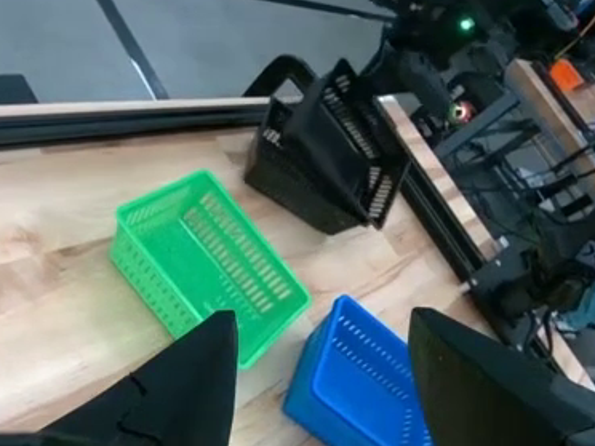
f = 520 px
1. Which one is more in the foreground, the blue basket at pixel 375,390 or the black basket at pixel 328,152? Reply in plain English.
The blue basket is nearer.
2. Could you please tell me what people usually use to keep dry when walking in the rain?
An umbrella or raincoat
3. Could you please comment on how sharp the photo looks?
The photo looks a little soft and blurry, with limited fine detail.
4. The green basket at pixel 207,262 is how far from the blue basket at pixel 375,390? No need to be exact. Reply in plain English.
Roughly 21 cm.
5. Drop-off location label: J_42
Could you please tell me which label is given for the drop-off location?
The drop-off location label is J_42.
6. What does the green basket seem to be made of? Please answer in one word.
Plastic
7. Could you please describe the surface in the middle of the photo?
It is a light-coloured wooden tabletop with visible grain.
